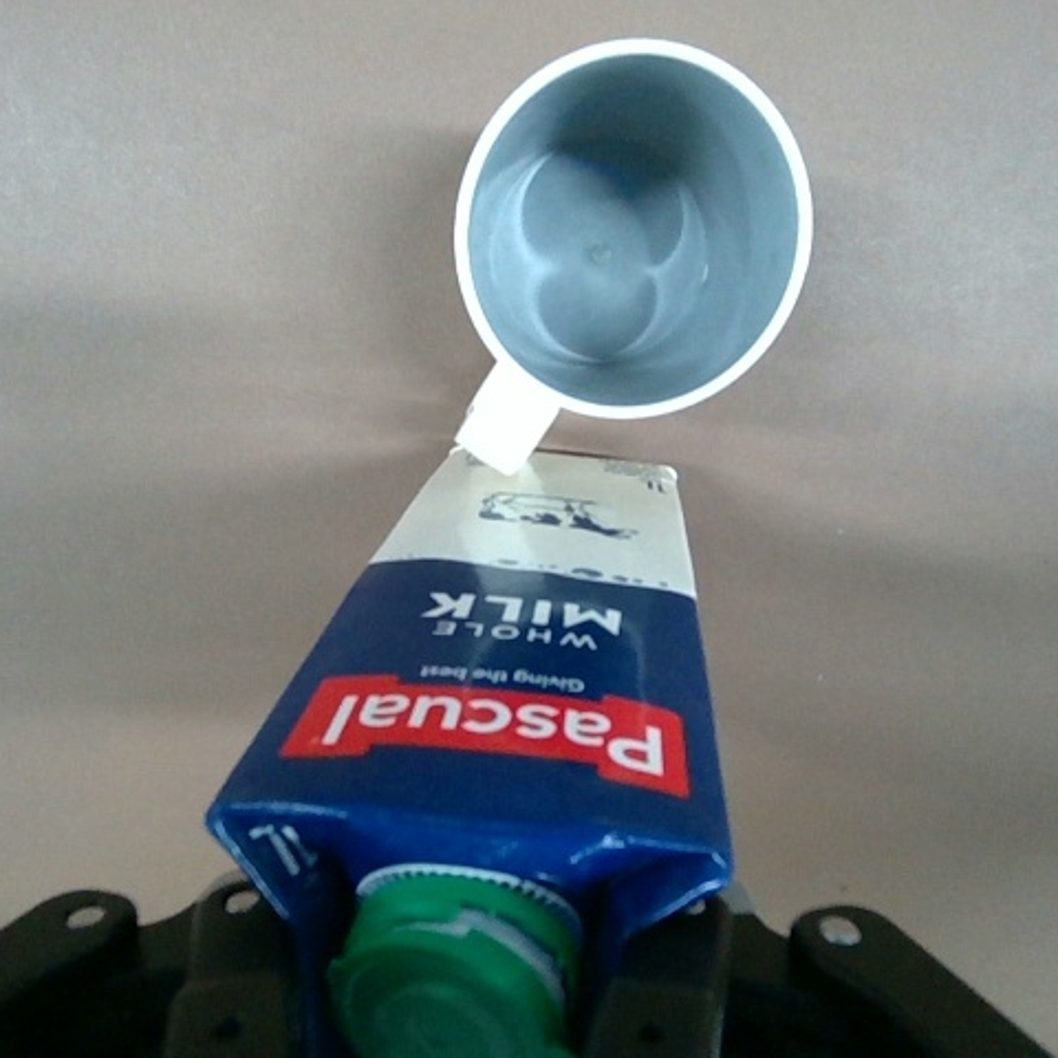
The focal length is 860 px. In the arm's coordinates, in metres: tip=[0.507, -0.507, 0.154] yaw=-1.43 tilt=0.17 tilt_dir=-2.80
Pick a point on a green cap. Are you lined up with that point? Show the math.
Green cap: at (459, 964)
Spot straight below the gripper: (508, 601)
Offset right in the image ≈ -0.001 m
Offset up in the image ≈ 0.028 m, after correcting for the viewing angle (in raw pixels, the point is below the landing spot)
Image right, in the arm's axes = (cos(yaw), sin(yaw)) = (cos(-1.43), sin(-1.43)) = (0.140, -0.990)
Image up, in the arm's axes = (-sin(yaw), cos(yaw)) = (0.990, 0.140)
Move = offset right × image right + offset up × image up = -0.001 × (0.140, -0.990) + 0.028 × (0.990, 0.140) = (0.028, 0.005) m
New position = tip + move = (0.507, -0.507) + (0.028, 0.005) = (0.535, -0.502) m
Distance to move = √(0.028² + 0.005²) = 0.028 m
Lined up (within 0.02 m)? 0.028 ≥ 0.02, so no
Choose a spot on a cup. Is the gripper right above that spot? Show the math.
Cup: at (635, 210)
Spot straight below the gripper: (508, 601)
Offset right in the image ≈ 0.046 m
Offset up in the image ≈ 0.135 m
Image right, in the arm's axes = (cos(yaw), sin(yaw)) = (cos(-1.43), sin(-1.43)) = (0.140, -0.990)
Image up, in the arm's axes = (-sin(yaw), cos(yaw)) = (0.990, 0.140)
Move = offset right × image right + offset up × image up = 0.046 × (0.140, -0.990) + 0.135 × (0.990, 0.140) = (0.140, -0.027) m
New position = tip + move = (0.507, -0.507) + (0.140, -0.027) = (0.647, -0.534) m
Distance to move = √(0.140² + (-0.027)²) = 0.143 m
Lined up (within 0.02 m)? 0.143 ≥ 0.02, so no
